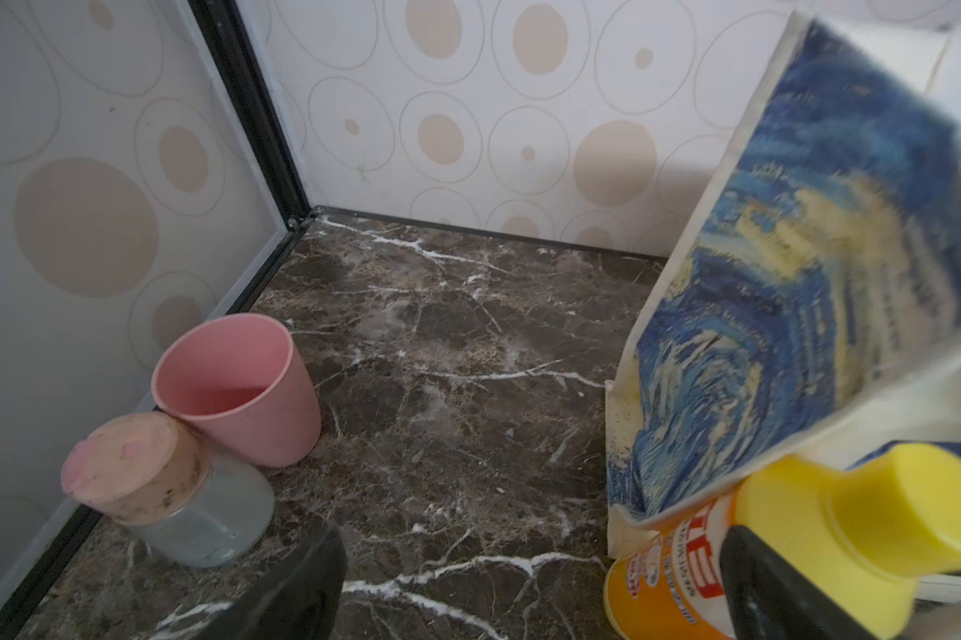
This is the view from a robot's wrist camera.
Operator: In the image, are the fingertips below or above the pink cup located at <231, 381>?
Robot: below
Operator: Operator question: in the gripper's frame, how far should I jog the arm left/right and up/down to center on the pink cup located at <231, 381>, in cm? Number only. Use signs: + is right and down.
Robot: -22.6, 7.0
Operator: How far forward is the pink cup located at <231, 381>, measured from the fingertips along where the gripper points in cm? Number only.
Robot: 17.6
